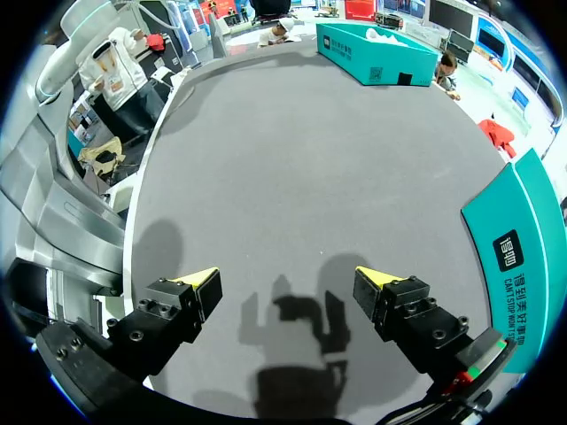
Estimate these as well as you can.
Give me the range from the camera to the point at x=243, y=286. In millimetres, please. It's about 228 millimetres away.
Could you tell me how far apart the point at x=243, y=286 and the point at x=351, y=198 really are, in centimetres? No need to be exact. That's roughly 20 centimetres.
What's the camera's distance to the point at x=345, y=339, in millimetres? Maybe 178 millimetres.
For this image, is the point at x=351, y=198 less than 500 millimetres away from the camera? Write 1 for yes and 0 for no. 1
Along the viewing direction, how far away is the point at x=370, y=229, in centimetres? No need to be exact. Looks like 24 centimetres.
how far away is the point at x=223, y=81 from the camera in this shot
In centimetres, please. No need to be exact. Looks like 54 centimetres.
